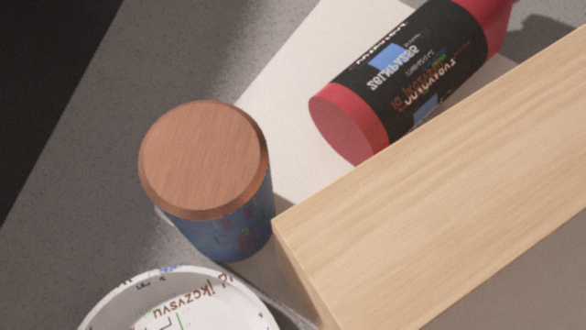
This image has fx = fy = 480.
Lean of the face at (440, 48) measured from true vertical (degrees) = 72
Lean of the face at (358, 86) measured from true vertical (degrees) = 77
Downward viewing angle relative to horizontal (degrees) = 68
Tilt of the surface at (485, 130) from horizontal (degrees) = 0
